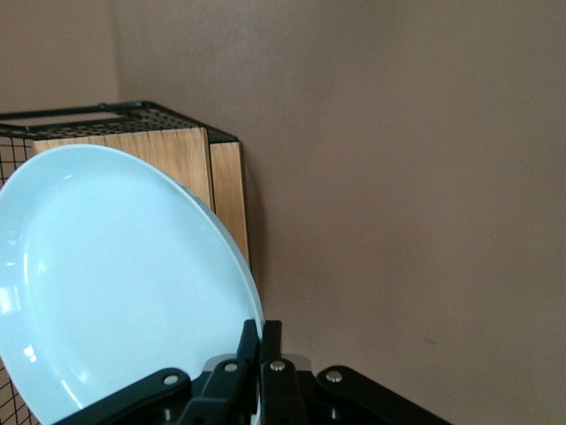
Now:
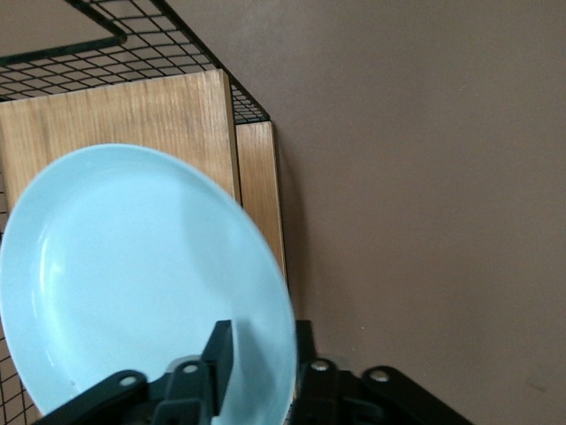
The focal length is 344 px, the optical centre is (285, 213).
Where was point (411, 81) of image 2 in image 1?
[347, 114]
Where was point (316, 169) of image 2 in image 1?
[273, 179]
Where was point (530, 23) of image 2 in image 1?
[434, 76]
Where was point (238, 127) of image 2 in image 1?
[212, 145]
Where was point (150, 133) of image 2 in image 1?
hidden
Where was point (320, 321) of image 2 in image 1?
[275, 296]
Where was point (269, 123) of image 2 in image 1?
[237, 143]
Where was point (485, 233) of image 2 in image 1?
[398, 231]
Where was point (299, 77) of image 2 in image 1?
[261, 106]
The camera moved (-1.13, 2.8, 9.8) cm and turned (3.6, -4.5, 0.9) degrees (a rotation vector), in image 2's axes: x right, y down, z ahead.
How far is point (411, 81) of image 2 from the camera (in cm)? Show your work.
In image 1: (347, 114)
Lens distortion: small
With the camera's turn undone = (347, 114) rotated by (-3.6, 4.5, -0.9) degrees = (373, 134)
Parallax in y = 134 - 81 = 53 px
Pixels from centre = 134 - 213 = -79 px
Depth = (focal length * move down - pixels from centre * move ahead) / parallax = (344 * 2.8 - (-79) * 9.8) / 53 = (963.2 - (-774.2)) / 53 = 1737.4 / 53 = 32.8 cm
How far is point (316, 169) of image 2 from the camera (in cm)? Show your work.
In image 1: (273, 179)
Lens distortion: small
With the camera's turn undone = (273, 179) rotated by (-3.6, 4.5, -0.9) degrees = (300, 201)
Parallax in y = 201 - 169 = 32 px
Pixels from centre = 201 - 213 = -12 px
Depth = (focal length * move down - pixels from centre * move ahead) / parallax = (344 * 2.8 - (-12) * 9.8) / 32 = (963.2 - (-117.6)) / 32 = 1080.8 / 32 = 33.8 cm
